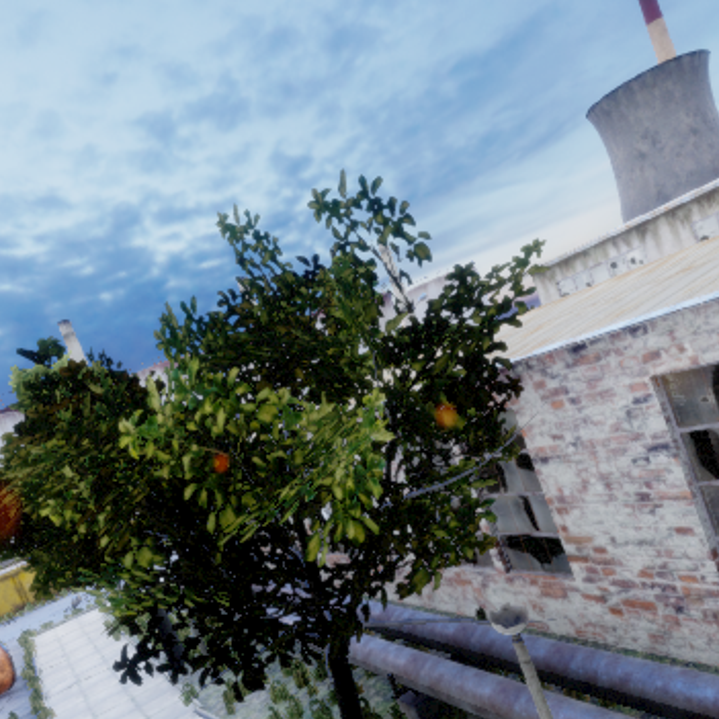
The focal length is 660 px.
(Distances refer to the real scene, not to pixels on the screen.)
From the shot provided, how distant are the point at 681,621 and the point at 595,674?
2397mm

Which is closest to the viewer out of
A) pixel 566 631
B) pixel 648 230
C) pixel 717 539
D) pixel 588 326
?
pixel 717 539

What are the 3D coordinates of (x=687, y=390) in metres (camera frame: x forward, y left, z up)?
(22.22, -10.62, -1.19)

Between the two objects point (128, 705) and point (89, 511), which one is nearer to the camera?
point (89, 511)

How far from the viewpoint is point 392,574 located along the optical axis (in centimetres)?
574

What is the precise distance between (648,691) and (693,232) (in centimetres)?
2829

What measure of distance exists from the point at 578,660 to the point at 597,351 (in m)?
4.17

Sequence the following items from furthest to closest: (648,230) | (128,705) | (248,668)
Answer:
(648,230), (128,705), (248,668)

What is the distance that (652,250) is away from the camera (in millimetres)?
33091

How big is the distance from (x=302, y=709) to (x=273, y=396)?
882 cm

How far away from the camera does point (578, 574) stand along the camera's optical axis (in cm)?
1088

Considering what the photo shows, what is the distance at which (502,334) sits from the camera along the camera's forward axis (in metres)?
15.4

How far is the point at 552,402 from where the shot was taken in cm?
1038

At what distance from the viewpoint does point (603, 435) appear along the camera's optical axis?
9756mm

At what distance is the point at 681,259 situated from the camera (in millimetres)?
12953

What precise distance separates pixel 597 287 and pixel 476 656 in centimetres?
902

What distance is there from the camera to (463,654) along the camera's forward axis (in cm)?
1006

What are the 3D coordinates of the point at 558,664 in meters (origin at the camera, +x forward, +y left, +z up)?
(8.36, -2.60, -4.06)

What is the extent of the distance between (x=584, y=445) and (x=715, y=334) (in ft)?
8.72

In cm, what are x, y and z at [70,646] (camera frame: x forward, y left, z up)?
(2402, 1148, -1142)

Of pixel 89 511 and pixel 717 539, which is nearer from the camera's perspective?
pixel 89 511

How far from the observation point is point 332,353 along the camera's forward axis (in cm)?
632

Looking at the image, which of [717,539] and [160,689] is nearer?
[717,539]
